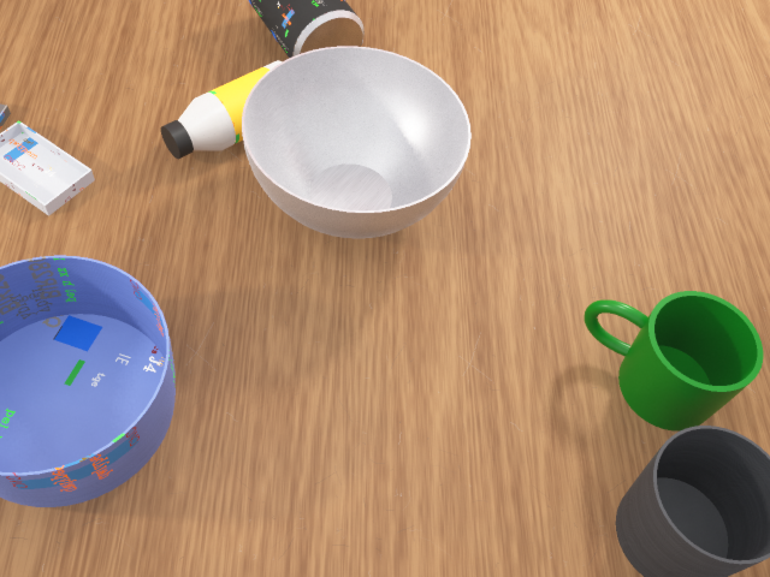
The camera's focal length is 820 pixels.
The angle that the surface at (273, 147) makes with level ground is 53 degrees.
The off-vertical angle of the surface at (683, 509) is 90 degrees.
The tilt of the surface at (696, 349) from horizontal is 87 degrees.
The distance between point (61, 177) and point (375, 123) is 27.1cm.
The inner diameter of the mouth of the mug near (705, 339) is 7.3cm.
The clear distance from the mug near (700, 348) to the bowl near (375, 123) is 13.6cm.
